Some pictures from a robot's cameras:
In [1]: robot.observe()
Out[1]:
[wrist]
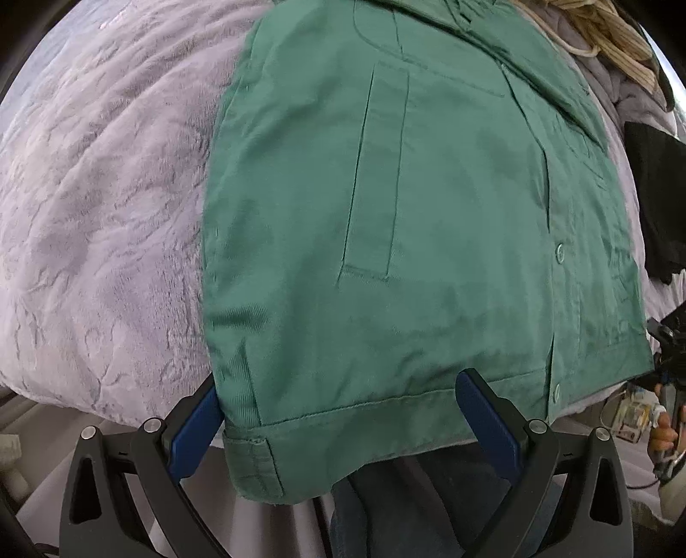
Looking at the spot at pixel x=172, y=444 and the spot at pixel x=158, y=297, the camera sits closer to the spot at pixel x=172, y=444.
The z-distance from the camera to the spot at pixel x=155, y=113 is 11.0cm.
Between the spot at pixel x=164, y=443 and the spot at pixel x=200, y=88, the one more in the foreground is the spot at pixel x=164, y=443.
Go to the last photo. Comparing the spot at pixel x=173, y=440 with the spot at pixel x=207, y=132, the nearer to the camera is the spot at pixel x=173, y=440.
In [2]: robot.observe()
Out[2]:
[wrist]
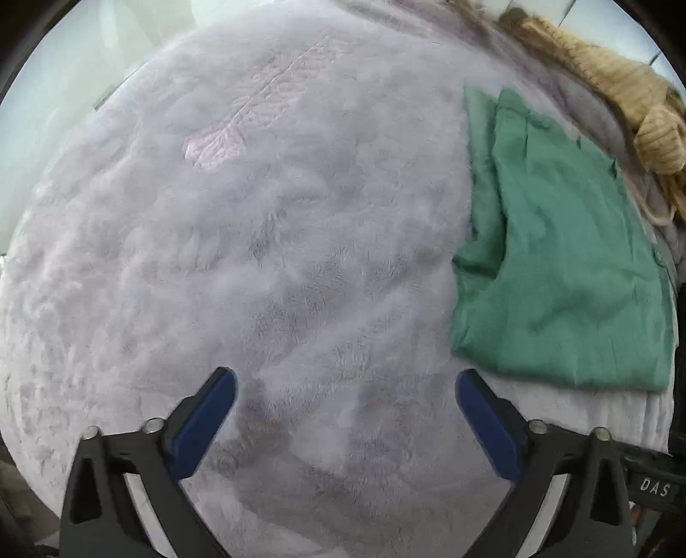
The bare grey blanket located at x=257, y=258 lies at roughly 14.5cm from the camera.
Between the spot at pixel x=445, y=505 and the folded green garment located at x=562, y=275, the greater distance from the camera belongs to the folded green garment located at x=562, y=275.
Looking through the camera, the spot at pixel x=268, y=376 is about 12.9cm away.
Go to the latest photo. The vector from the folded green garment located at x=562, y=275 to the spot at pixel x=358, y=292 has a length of 16.7cm.
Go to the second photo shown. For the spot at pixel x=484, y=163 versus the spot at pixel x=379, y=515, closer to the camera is the spot at pixel x=379, y=515.
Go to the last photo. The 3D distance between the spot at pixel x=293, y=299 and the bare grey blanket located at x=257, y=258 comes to 3.2cm.
